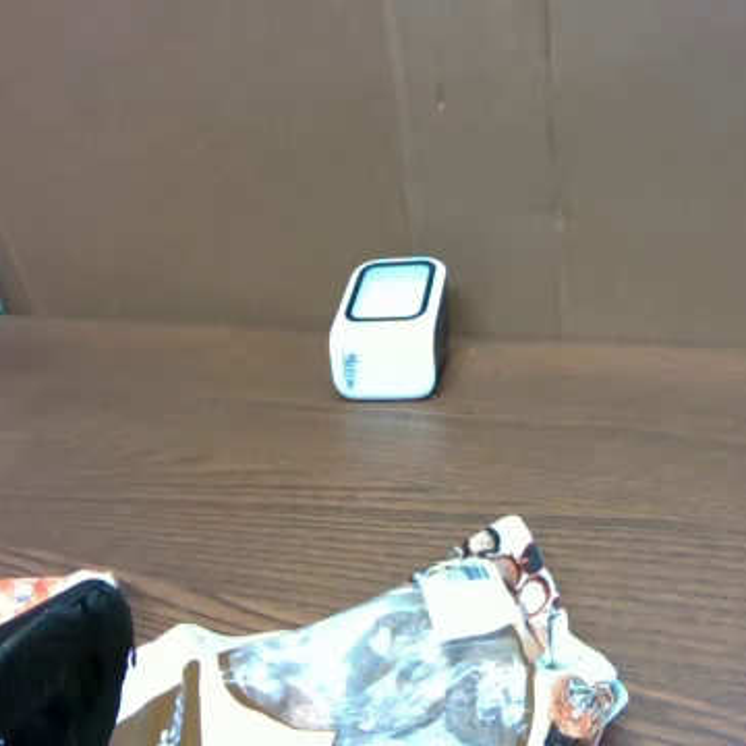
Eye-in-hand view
(1) Measure the sideways offset of the white printed label @ 469,599 from the jaws.
Solution: Right: 0.2 in.
(2) Along the gripper's forward direction, how far do the fingertips have left to the white printed label @ 469,599?
Solution: ~6.5 in.
